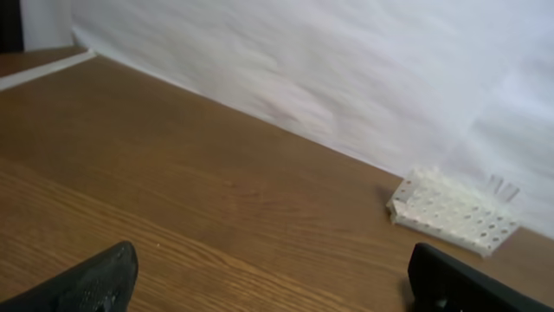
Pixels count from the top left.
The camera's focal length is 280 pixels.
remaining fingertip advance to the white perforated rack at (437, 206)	0.30 metres.
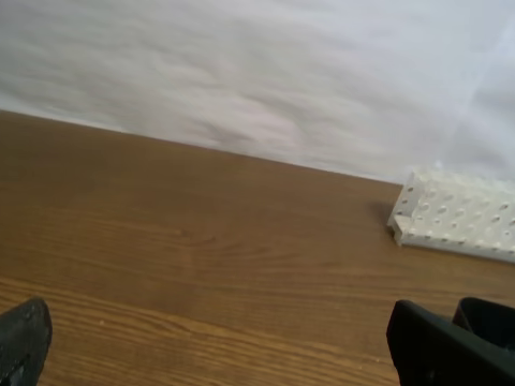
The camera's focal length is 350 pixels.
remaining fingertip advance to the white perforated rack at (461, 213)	0.31 metres.
